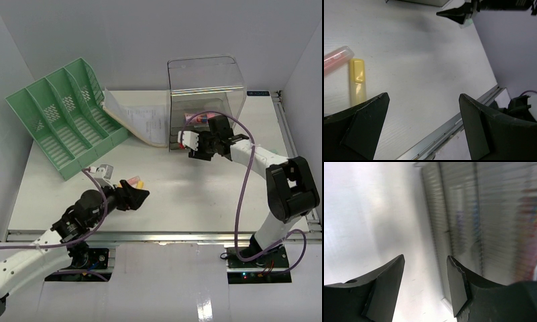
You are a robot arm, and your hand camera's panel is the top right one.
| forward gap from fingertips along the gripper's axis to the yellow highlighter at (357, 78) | 2.3 inches. |
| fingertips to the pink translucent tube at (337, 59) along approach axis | 3.1 inches. |
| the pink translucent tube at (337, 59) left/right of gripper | Left. |
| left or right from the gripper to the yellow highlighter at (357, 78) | Left. |
